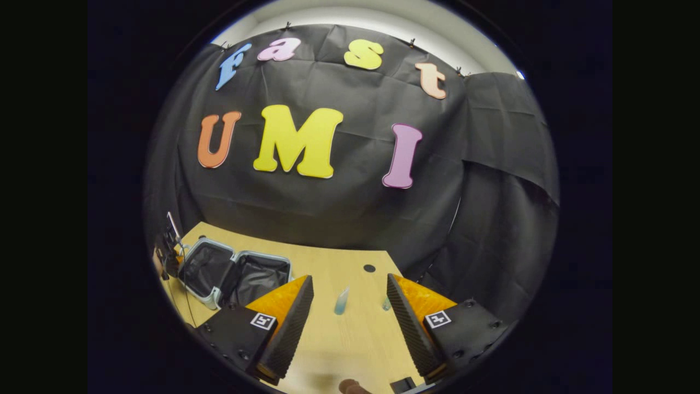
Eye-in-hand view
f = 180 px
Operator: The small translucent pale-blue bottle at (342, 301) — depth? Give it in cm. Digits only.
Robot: 40.0
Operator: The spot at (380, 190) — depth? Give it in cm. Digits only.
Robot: 73.6
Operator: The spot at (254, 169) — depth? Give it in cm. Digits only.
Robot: 64.4
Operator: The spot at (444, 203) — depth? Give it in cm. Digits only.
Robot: 85.2
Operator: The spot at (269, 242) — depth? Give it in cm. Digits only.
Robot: 73.9
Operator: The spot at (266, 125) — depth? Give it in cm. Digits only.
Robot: 58.9
